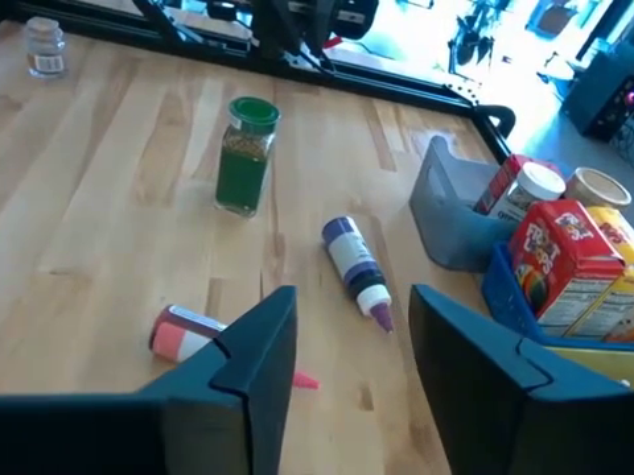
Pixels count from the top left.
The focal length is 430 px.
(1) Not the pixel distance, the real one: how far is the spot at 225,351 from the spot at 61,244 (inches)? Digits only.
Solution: 13.5
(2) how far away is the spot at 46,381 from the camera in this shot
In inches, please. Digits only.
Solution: 11.0
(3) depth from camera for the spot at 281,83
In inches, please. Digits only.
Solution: 25.7
